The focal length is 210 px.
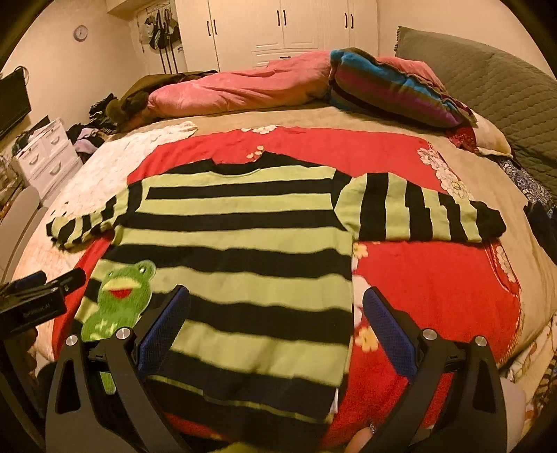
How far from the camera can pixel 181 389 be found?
173 mm

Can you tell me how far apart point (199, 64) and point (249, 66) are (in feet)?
2.014

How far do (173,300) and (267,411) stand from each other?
0.510 ft

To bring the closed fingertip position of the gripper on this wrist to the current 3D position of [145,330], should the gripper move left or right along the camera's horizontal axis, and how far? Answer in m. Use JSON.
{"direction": "left", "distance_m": 0.055}

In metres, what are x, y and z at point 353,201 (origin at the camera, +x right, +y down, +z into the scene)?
(0.130, -0.046, 0.343)

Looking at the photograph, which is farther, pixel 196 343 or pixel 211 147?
pixel 211 147

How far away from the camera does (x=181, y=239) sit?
330 millimetres

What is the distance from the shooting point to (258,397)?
0.553ft

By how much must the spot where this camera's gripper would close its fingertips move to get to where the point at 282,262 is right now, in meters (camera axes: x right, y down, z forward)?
(0.006, 0.008, 0.153)

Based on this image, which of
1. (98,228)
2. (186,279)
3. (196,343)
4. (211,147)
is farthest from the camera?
(211,147)

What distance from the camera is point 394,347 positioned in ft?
0.235

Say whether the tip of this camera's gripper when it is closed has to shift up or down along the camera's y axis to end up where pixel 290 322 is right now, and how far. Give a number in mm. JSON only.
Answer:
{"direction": "down", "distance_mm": 67}

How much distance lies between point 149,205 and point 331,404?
0.451 metres

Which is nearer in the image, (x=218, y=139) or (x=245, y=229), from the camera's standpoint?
(x=245, y=229)

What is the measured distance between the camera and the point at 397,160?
1.450ft

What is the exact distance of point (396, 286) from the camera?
0.791 feet

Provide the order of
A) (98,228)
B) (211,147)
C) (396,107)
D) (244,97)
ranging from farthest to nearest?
(244,97) > (396,107) > (211,147) > (98,228)

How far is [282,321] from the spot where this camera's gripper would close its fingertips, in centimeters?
11.5

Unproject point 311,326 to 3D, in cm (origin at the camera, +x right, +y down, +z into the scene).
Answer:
(3.8, 10.7, 21.5)

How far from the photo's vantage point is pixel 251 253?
0.968 ft

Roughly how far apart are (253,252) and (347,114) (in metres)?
0.682

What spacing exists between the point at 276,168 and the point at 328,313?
0.308 metres

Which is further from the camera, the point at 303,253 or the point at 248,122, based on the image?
the point at 248,122

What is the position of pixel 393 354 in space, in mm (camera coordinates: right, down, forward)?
(51, 55, 71)

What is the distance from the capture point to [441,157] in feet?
1.485

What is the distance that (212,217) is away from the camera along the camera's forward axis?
1.173 feet

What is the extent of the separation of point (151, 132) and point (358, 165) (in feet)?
2.864
